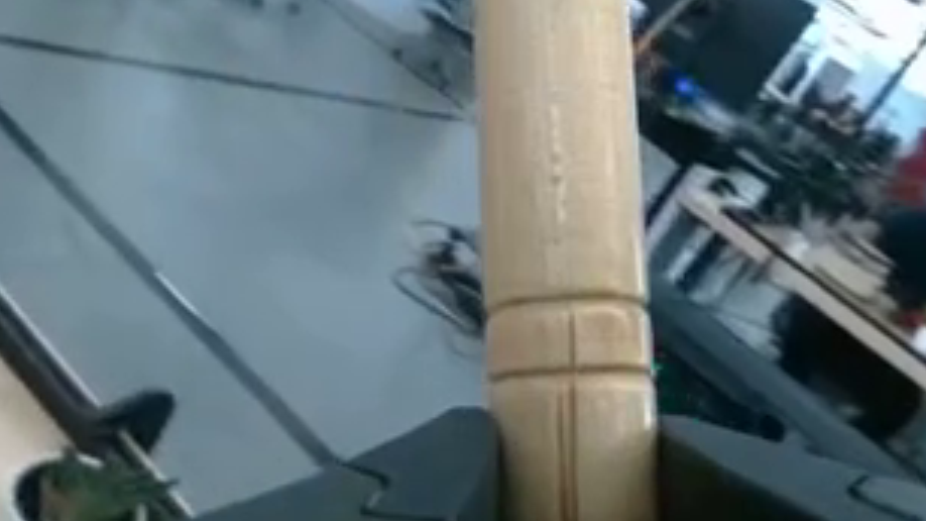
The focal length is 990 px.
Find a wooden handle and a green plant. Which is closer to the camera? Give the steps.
Wooden handle: at (573, 395), depth ≈ 9.8 cm
Green plant: at (95, 495), depth ≈ 53.6 cm
Depths: 9.8 < 53.6
Closer to the camera: wooden handle
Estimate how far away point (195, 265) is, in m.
2.88
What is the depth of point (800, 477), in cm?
8.0
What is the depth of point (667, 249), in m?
3.36
